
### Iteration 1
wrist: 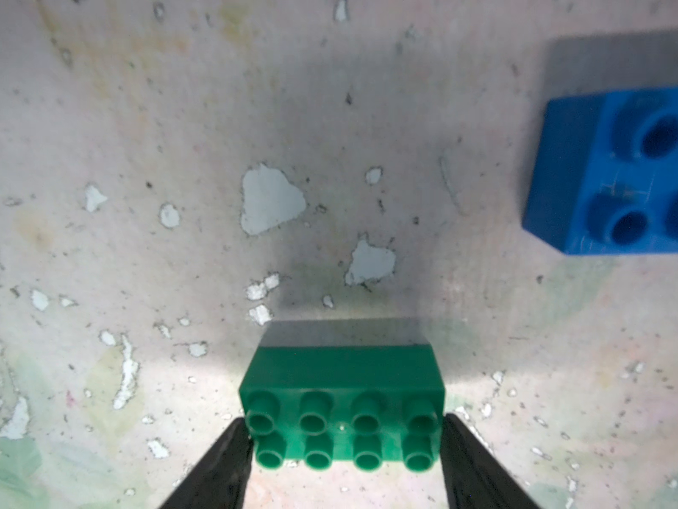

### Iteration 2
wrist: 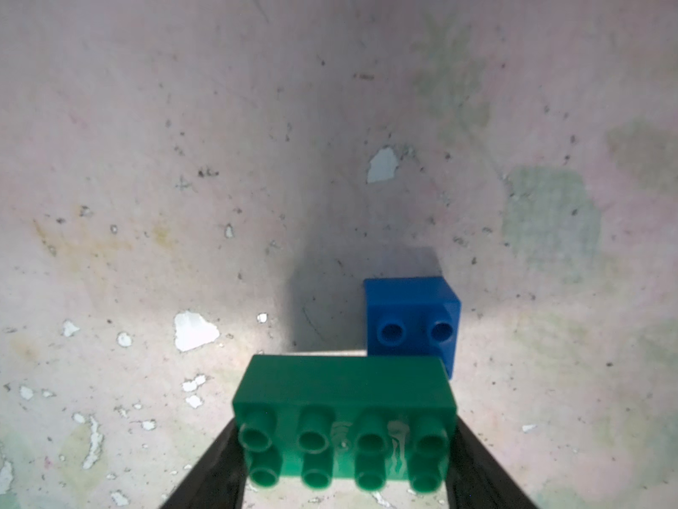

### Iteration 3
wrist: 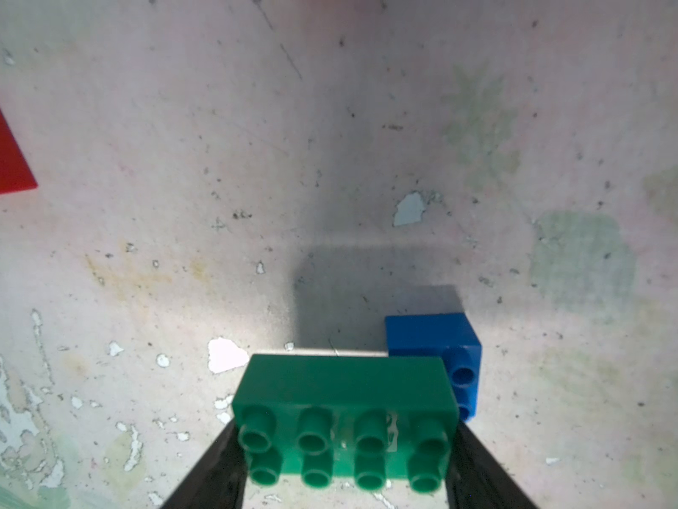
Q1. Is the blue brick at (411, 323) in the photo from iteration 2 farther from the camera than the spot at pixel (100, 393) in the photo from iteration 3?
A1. nope

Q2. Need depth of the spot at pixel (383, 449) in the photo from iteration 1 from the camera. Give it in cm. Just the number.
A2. 9.1

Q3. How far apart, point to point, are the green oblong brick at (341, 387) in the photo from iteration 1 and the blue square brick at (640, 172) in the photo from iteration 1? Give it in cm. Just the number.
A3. 8.7

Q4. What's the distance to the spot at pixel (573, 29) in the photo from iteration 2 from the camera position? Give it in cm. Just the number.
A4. 8.6

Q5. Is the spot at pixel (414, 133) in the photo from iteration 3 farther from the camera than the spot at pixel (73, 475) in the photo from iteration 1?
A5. nope

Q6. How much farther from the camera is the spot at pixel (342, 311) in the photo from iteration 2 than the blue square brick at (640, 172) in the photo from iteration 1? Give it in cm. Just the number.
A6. 5.6

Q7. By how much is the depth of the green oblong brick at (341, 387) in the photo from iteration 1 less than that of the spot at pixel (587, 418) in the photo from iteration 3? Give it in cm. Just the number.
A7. 4.1

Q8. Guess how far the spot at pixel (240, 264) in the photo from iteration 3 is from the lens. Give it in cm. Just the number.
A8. 11.5

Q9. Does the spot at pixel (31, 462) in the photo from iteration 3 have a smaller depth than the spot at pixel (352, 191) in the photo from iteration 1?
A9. nope

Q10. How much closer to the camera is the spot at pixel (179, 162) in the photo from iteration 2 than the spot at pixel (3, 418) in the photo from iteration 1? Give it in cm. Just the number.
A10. 3.1

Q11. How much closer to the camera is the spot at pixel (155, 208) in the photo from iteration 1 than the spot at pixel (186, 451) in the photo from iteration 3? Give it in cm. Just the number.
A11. 6.8

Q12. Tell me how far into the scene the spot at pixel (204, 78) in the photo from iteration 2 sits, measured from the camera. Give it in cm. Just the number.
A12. 9.1

